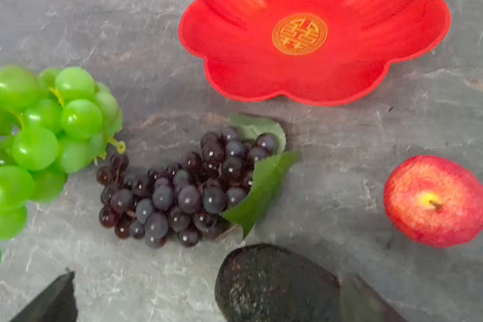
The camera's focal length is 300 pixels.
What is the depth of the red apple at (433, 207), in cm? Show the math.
Actual span: about 5.4 cm
Edges: (414, 240), (458, 164)
Span in pixels = sqrt((458 - 414)^2 + (240 - 164)^2) = 88 px
Distance = focal length * actual span / span in pixels = 300 * 5.4 / 88 = 18.4 cm
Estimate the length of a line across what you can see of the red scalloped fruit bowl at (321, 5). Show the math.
Actual span: about 24.2 cm
Edges: (179, 28), (443, 0)
Span in pixels = sqrt((443 - 179)^2 + (28 - 0)^2) = 265 px
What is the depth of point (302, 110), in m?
0.298
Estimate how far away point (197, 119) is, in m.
0.328
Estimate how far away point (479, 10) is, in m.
0.302
